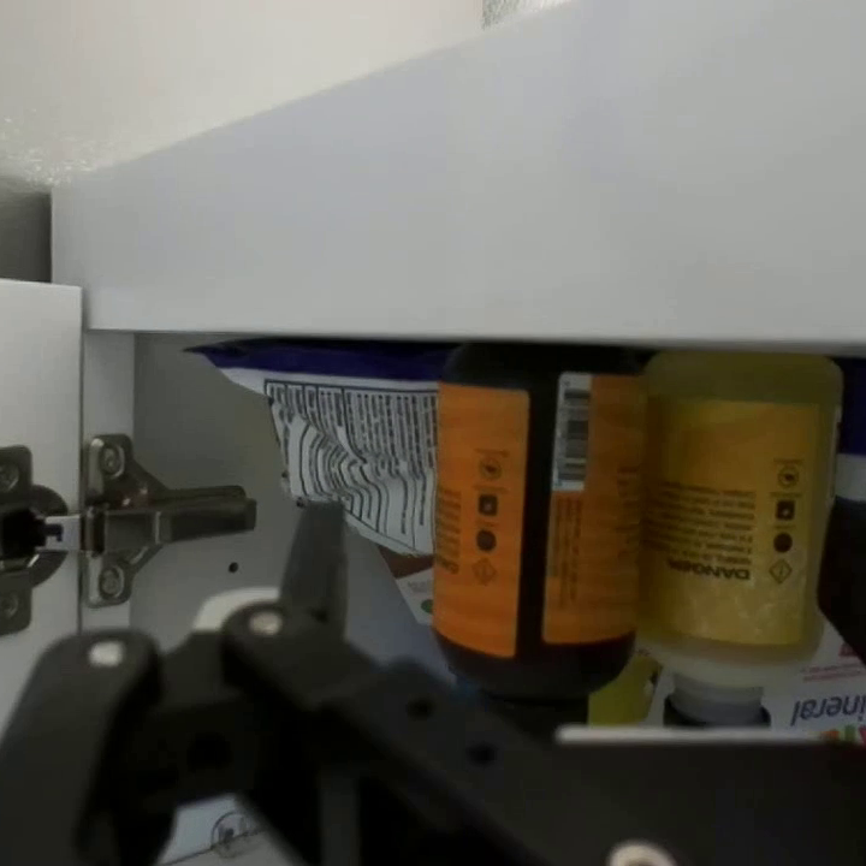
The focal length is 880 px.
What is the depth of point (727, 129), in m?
0.132
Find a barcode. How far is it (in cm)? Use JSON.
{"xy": [570, 449], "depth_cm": 18.6}
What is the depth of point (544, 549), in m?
0.187
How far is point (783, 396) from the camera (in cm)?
20.7
